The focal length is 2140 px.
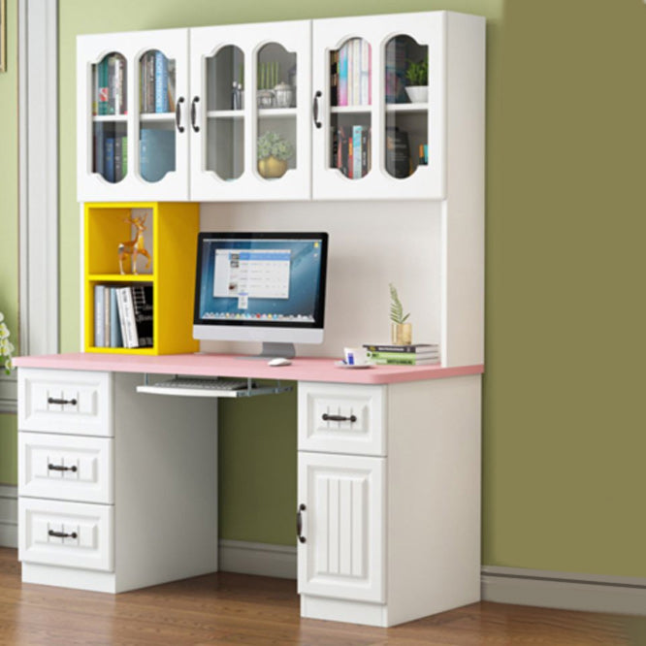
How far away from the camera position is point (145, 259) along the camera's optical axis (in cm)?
798

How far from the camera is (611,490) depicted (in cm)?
686

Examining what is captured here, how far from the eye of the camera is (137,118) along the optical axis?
7.46m

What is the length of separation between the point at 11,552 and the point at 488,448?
2180 mm

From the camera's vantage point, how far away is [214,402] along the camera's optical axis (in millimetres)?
7807

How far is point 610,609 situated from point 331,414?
1152 millimetres

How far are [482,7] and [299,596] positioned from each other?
2.05m

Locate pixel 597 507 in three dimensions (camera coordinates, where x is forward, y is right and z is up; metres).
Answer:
(6.89, 0.88, -0.59)

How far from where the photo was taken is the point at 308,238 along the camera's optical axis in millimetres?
7210

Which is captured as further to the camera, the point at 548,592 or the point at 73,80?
the point at 73,80

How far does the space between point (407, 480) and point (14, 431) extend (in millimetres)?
2534

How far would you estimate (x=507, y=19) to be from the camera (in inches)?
275

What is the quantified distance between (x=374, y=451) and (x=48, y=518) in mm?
1422

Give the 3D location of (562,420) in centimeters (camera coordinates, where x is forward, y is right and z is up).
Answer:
(695, 78, -32)

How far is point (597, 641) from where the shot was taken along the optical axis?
20.6ft

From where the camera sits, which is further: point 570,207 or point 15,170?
point 15,170

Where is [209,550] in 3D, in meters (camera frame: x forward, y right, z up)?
(7.81, -0.41, -0.83)

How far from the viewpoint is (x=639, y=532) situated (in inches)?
268

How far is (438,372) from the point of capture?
6.73 metres

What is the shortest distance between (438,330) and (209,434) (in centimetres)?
108
